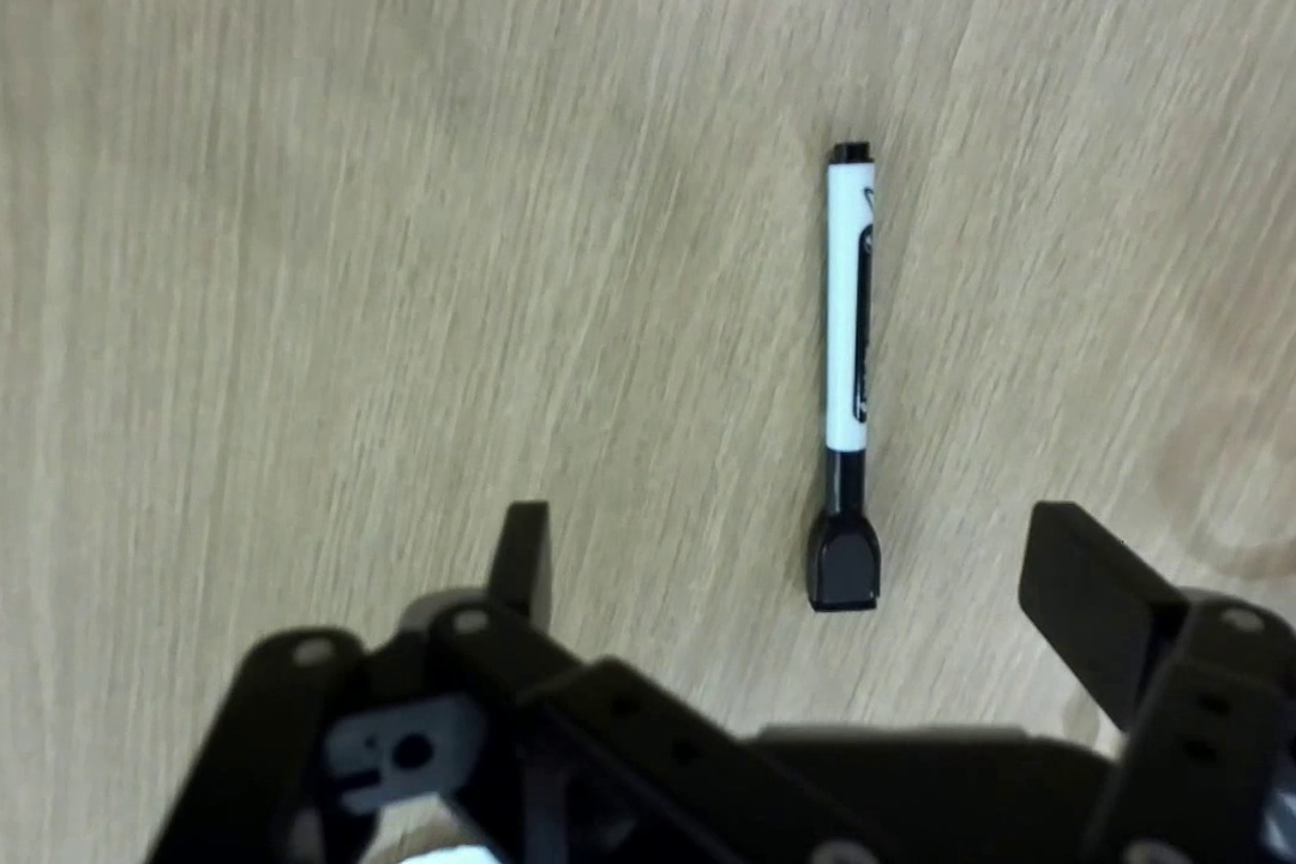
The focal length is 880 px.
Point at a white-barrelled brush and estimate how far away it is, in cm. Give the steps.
Location: (846, 377)
Edges: (843, 142), (843, 611)
Size in the image = 611 - 142 = 469 px
True size ≈ 12.0 cm
Depth = focal length · true size / size in the image = 880 · 12.0 / 469 = 22.5 cm
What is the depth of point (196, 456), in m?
0.23
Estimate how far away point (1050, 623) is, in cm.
14.9
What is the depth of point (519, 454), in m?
0.23
